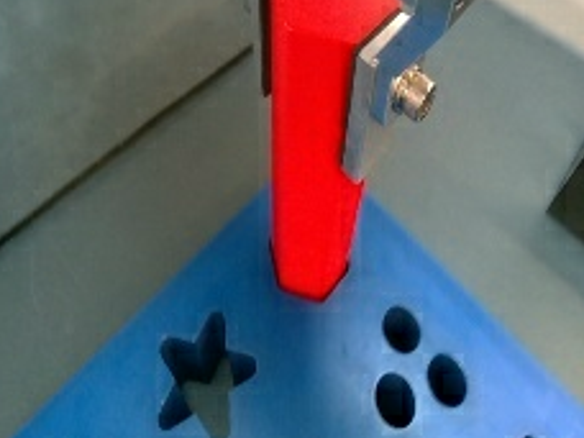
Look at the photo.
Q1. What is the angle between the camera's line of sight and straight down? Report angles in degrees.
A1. approximately 33 degrees

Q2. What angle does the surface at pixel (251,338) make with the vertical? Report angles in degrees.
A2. approximately 89 degrees

